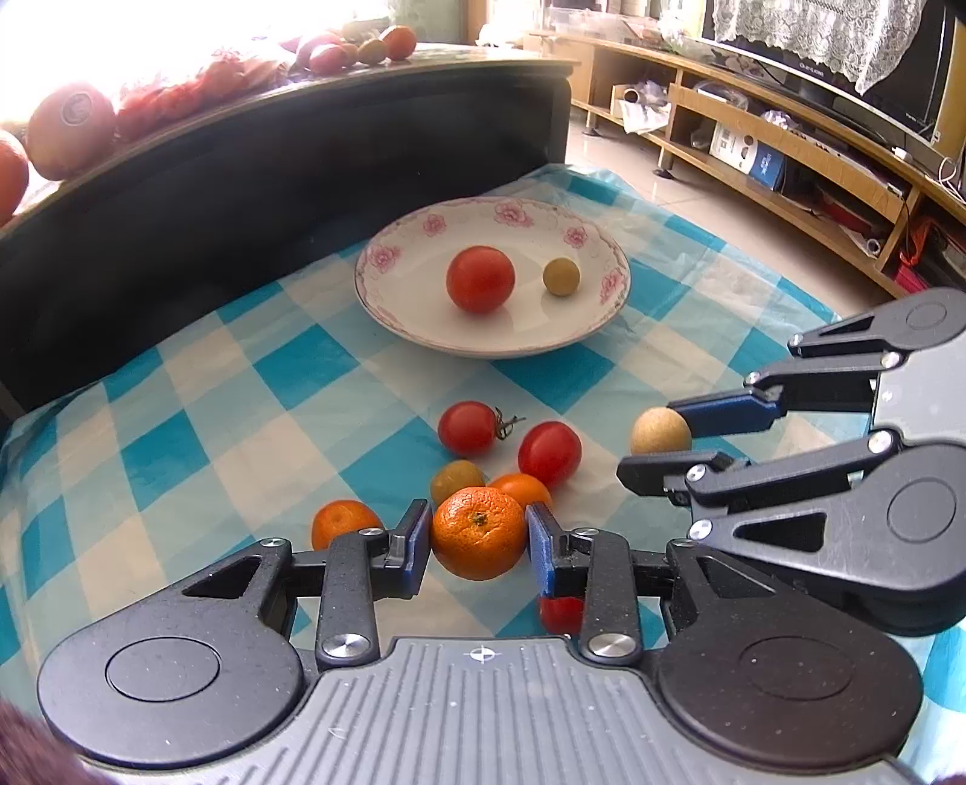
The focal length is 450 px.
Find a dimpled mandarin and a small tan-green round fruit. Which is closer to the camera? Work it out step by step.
Dimpled mandarin: pixel (478, 532), depth ≈ 13.0 cm
Small tan-green round fruit: pixel (561, 278), depth ≈ 27.6 cm
Depths: 13.0 < 27.6
Closer: dimpled mandarin
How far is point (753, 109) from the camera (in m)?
0.780
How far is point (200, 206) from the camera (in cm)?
25.2
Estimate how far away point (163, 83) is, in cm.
20.6
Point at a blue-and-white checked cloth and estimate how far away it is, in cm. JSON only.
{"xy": [182, 422], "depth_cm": 23.1}
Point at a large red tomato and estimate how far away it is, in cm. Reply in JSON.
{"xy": [481, 278], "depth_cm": 25.7}
